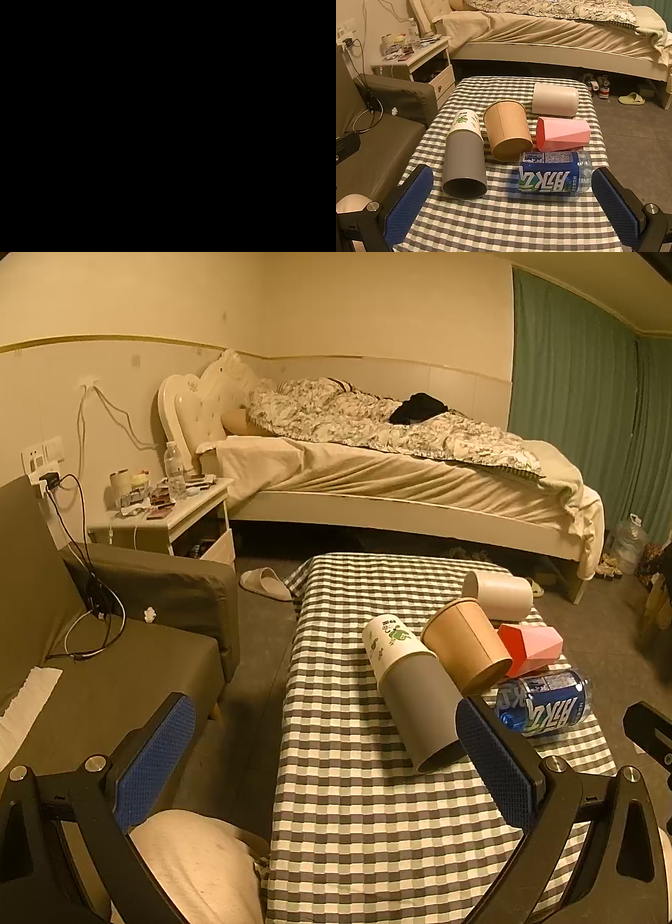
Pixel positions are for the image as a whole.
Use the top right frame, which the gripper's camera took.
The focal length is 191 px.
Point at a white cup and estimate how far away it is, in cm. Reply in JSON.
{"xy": [555, 100], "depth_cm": 40.9}
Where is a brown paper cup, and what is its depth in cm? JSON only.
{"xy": [507, 129], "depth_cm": 31.4}
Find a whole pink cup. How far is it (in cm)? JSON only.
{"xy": [562, 134], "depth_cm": 32.8}
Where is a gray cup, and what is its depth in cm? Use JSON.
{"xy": [464, 160], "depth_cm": 27.3}
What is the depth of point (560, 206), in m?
0.27
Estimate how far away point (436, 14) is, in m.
1.36
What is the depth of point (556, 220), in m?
0.25
